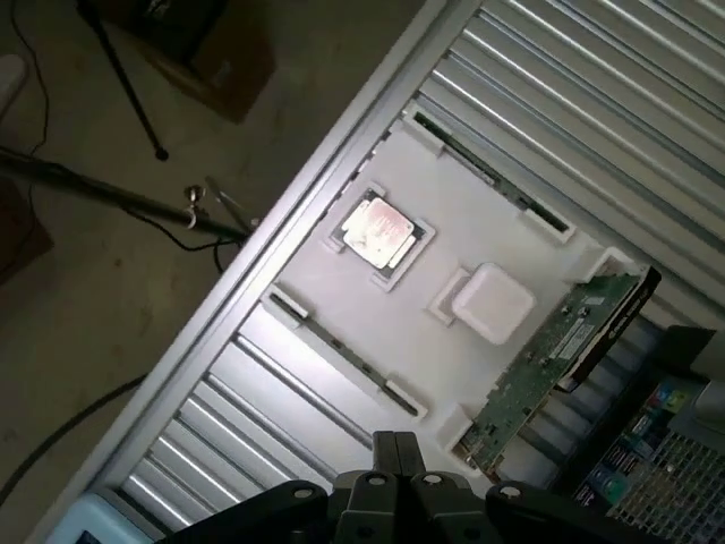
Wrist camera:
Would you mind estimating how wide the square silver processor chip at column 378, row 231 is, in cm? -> 5.3
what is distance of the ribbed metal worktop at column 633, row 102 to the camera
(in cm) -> 33.9
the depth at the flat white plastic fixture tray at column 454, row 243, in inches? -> 13.2
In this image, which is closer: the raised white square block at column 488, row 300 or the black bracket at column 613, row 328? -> raised white square block
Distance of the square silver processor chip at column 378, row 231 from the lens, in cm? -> 32.8
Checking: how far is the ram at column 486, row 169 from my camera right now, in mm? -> 314
